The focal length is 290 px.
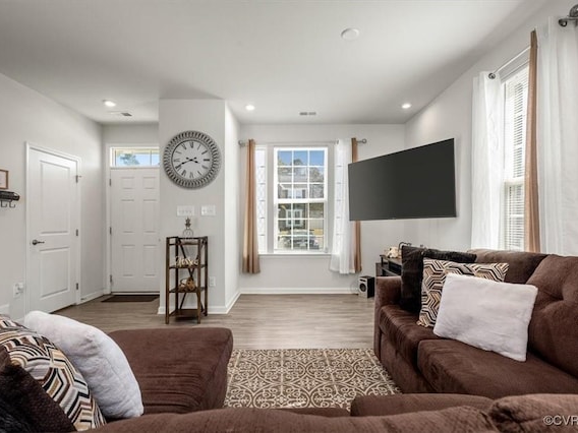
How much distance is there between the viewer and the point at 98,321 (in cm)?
327

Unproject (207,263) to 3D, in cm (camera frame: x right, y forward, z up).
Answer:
(-99, 346, -57)

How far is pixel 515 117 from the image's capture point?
2392 millimetres

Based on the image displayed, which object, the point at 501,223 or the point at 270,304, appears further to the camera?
the point at 270,304

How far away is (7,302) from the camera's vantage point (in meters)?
2.95

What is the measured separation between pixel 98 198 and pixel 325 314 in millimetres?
3802

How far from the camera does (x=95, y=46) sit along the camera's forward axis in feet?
7.91

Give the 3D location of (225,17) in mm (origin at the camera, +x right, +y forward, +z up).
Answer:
(-466, 2098, 1450)

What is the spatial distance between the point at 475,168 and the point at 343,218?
208 cm

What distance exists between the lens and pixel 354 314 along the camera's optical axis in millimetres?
3535

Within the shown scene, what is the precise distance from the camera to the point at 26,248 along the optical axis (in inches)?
126

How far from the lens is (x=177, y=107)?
3515 millimetres

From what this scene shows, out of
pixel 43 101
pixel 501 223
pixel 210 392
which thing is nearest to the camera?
pixel 210 392

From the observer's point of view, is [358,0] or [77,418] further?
[358,0]

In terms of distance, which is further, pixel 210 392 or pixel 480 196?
pixel 480 196

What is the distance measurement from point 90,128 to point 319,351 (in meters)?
4.40

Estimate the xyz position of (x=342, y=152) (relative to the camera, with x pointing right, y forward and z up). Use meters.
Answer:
(0.82, 4.50, 0.98)

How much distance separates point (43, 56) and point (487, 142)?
399 cm

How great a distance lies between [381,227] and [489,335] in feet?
10.6

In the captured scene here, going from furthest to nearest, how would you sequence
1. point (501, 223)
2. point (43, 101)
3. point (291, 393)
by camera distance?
point (43, 101)
point (501, 223)
point (291, 393)

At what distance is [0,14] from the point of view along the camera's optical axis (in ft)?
6.66

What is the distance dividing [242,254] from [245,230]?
409mm

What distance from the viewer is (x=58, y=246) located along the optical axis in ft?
12.1
